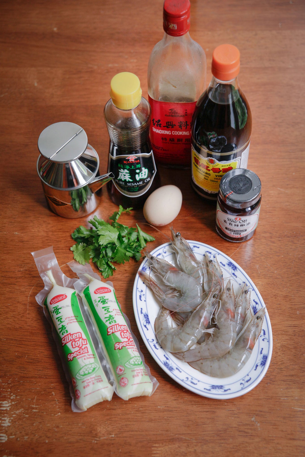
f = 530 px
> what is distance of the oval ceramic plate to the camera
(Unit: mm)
around 646 mm
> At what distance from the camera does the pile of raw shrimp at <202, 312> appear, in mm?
around 673 mm
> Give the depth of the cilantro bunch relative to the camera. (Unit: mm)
around 722 mm
